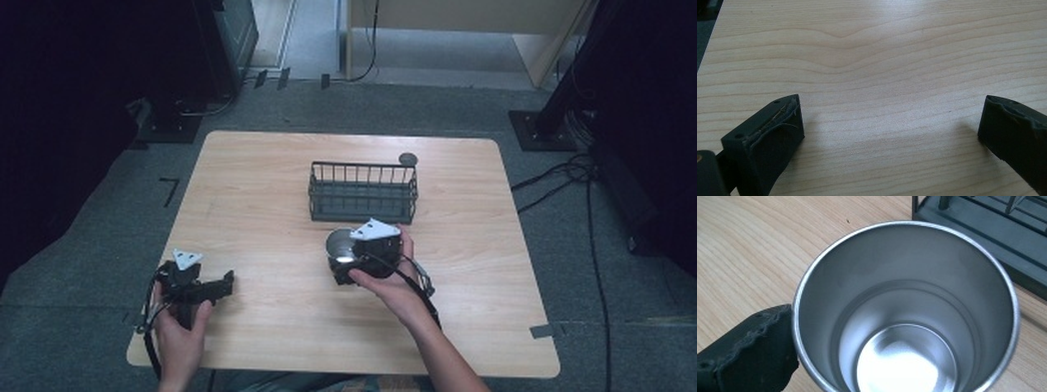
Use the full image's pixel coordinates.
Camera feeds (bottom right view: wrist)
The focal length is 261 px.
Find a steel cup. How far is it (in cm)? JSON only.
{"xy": [905, 319], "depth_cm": 15.6}
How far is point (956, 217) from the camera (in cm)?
20.8
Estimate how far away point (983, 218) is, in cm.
20.3
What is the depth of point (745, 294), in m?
0.197
